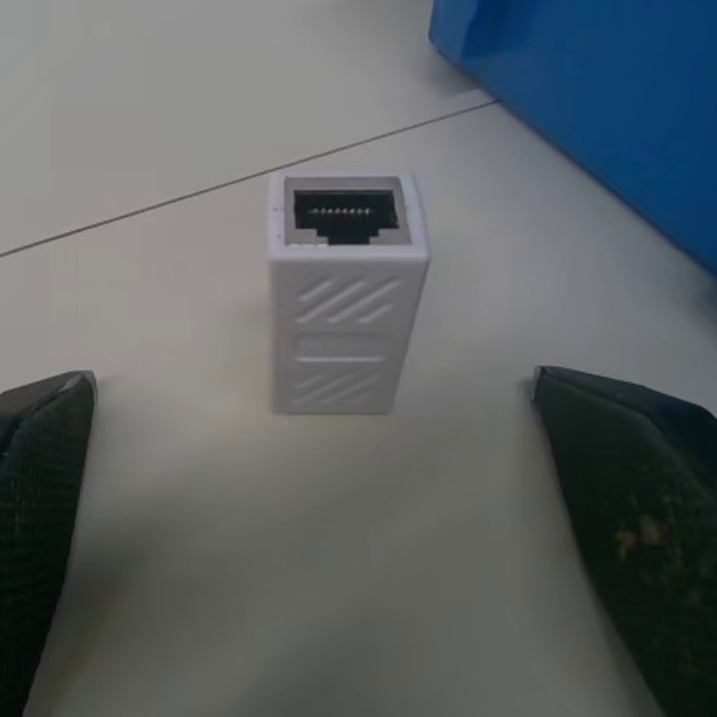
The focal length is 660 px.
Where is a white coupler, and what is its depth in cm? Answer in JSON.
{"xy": [342, 289], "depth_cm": 8.7}
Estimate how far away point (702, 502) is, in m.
0.062
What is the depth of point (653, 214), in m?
0.129
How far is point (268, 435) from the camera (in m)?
0.106
